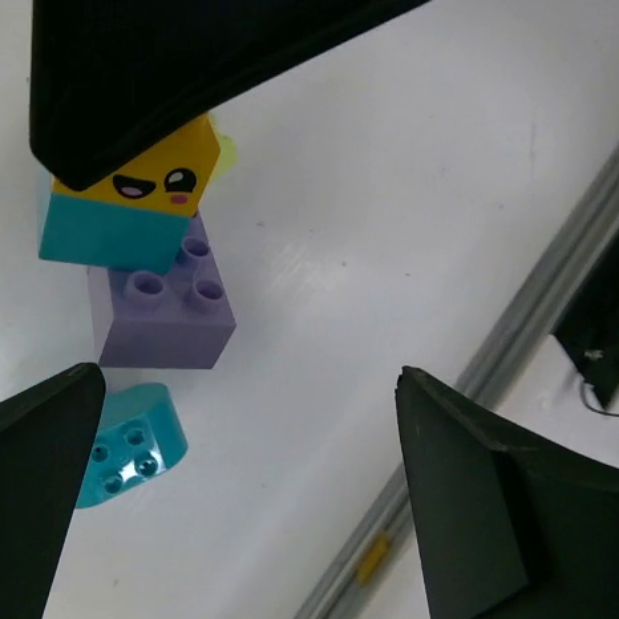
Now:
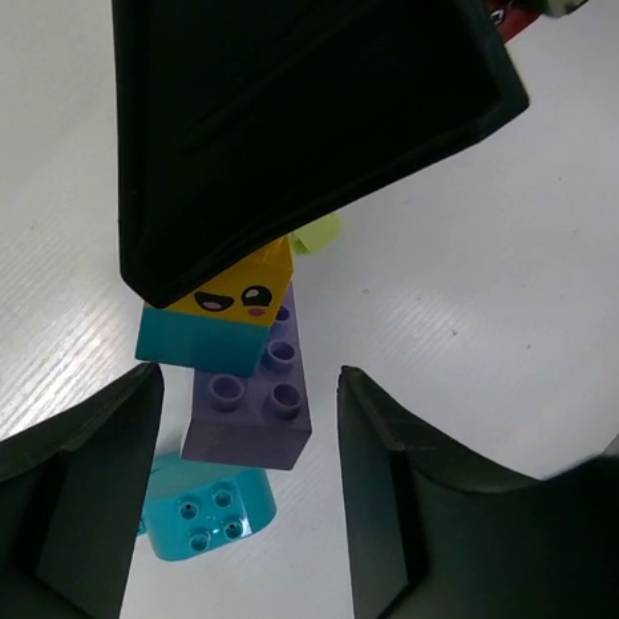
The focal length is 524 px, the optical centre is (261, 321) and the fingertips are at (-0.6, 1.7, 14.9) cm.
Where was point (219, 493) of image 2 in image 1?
[131, 432]
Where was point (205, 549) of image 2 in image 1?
[119, 491]
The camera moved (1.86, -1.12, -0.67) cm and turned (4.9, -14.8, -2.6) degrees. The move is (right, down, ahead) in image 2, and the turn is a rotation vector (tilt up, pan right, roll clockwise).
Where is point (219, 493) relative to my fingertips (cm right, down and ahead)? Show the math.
Same point in image 1: (131, 432)
Lens distortion: small
Corrected for the turn = (131, 432) rotated by (-4.9, 14.8, 2.6) degrees = (262, 473)
Disparity in x = 262 - 219 = 43 px
Pixels from centre = 262 - 261 = 1 px
Depth = (focal length * move right - pixels from centre * move ahead) / disparity = (524 * 1.86 - 1 * (-0.67)) / 43 = (974.64 - (-0.67)) / 43 = 975.31 / 43 = 22.7 cm
Right of the camera = (x - centre x) * depth / focal length = (219 - 261) * 22.7 / 524 = -1.8 cm
Down from the camera = (y - centre y) * depth / focal length = (493 - 321) * 22.7 / 524 = 7.5 cm
From the fingertips = (right, down, depth) - fingertips = (-1.8, 7.5, 22.7) - (-0.6, 1.7, 14.9) = (-1.2, 5.8, 7.8) cm
Between the fingers? no
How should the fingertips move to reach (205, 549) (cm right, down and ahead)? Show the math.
Same point in image 1: (119, 491)
Lens distortion: small
Corrected for the turn = (119, 491) rotated by (-4.9, 14.8, 2.6) degrees = (247, 531)
Disparity in x = 247 - 205 = 42 px
Pixels from centre = 247 - 261 = -14 px
Depth = (focal length * move right - pixels from centre * move ahead) / disparity = (524 * 1.86 - (-14) * (-0.67)) / 42 = (974.64 - 9.38) / 42 = 965.26 / 42 = 23.0 cm
Right of the camera = (x - centre x) * depth / focal length = (205 - 261) * 23.0 / 524 = -2.5 cm
Down from the camera = (y - centre y) * depth / focal length = (549 - 321) * 23.0 / 524 = 10.0 cm
From the fingertips = (right, down, depth) - fingertips = (-2.5, 10.0, 23.0) - (-0.6, 1.7, 14.9) = (-1.9, 8.3, 8.1) cm
Between the fingers? no
